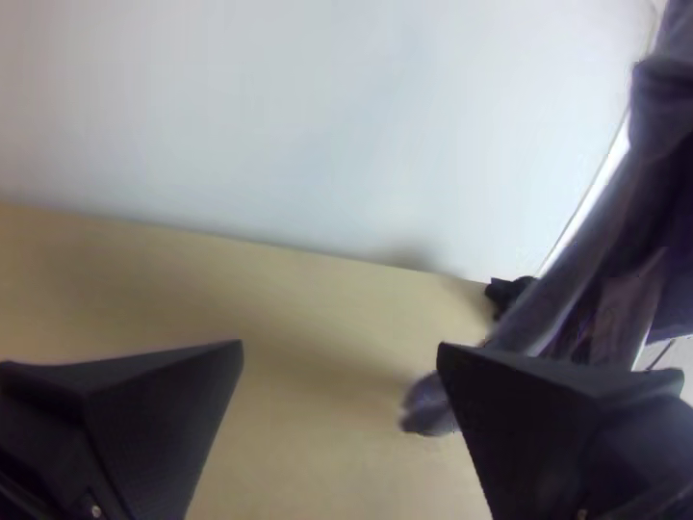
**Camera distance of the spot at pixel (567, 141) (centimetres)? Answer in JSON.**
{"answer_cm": 75.4}

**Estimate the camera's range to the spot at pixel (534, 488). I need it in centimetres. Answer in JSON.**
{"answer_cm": 5.1}

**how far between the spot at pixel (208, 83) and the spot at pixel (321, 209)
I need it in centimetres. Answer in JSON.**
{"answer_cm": 33.0}

